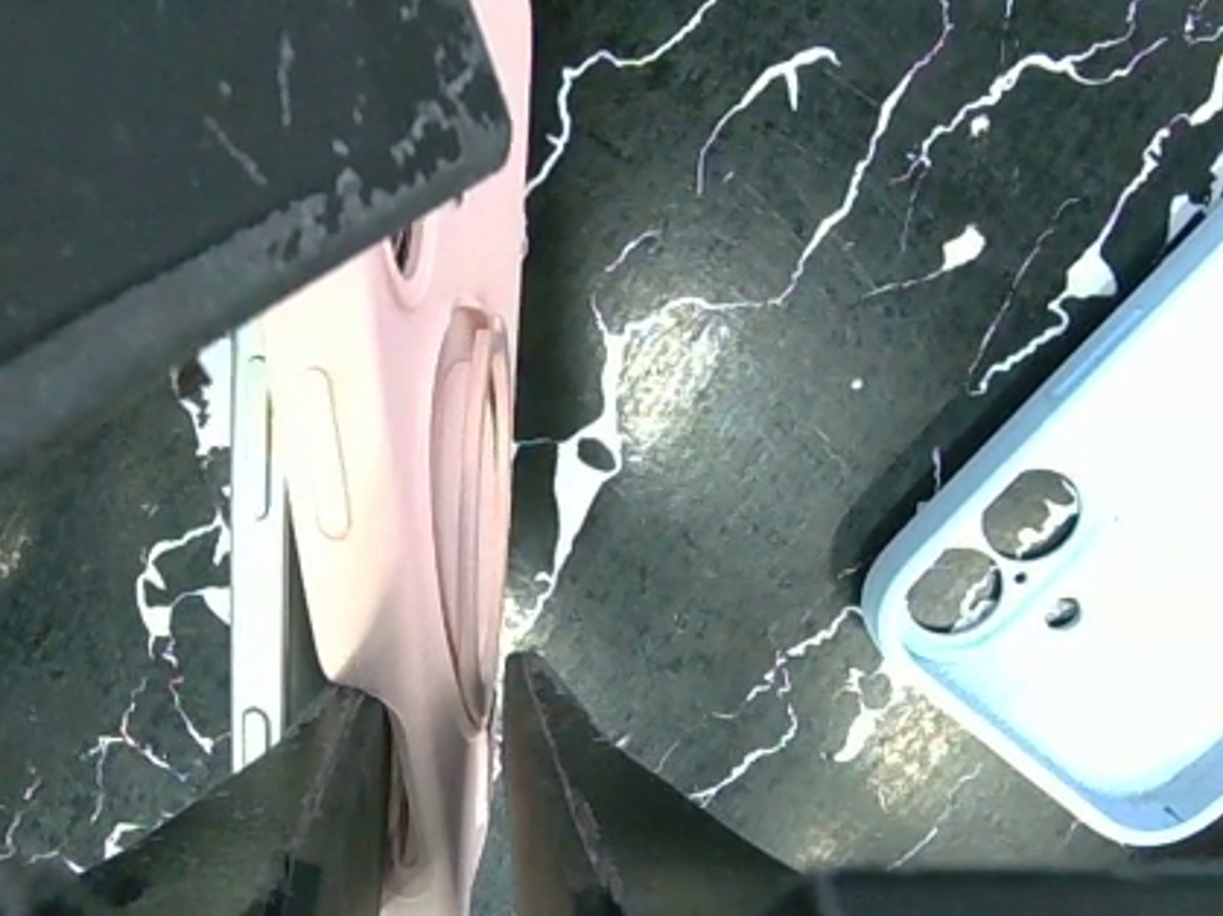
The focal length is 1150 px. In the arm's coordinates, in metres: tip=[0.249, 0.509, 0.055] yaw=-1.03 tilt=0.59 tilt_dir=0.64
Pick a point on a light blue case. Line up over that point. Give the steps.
Light blue case: at (1163, 654)
Spot straight below the gripper: (438, 677)
Offset right in the picture ≈ 0.121 m
Offset up in the picture ≈ -0.018 m, ignoring height (the point only appears above the landing spot because of the viewpoint)
Picture right, in the arm's axes = (cos(yaw), sin(yaw)) = (cos(-1.03), sin(-1.03)) = (0.515, -0.857)
Picture up, in the arm's axes = (-sin(yaw), cos(yaw)) = (0.857, 0.515)
Move = offset right × picture right + offset up × picture up = 0.121 × (0.515, -0.857) + (-0.018) × (0.857, 0.515) = (0.047, -0.113) m
Goal = tip + move = (0.249, 0.509) + (0.047, -0.113) = (0.296, 0.396) m
Length of the move = √(0.047² + (-0.113)²) = 0.122 m
Already lined up (within 0.02 m)? 0.122 ≥ 0.02, so no
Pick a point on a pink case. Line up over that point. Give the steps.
Pink case: at (392, 354)
Spot straight below the gripper: (438, 677)
Offset right in the picture ≈ -0.003 m
Offset up in the picture ≈ 0.044 m
Picture right, in the arm's axes = (cos(yaw), sin(yaw)) = (cos(-1.03), sin(-1.03)) = (0.515, -0.857)
Picture up, in the arm's axes = (-sin(yaw), cos(yaw)) = (0.857, 0.515)
Move = offset right × picture right + offset up × picture up = -0.003 × (0.515, -0.857) + 0.044 × (0.857, 0.515) = (0.036, 0.025) m
Goal = tip + move = (0.249, 0.509) + (0.036, 0.025) = (0.285, 0.534) m
Length of the move = √(0.036² + 0.025²) = 0.044 m
Already lined up (within 0.02 m)? 0.044 ≥ 0.02, so no
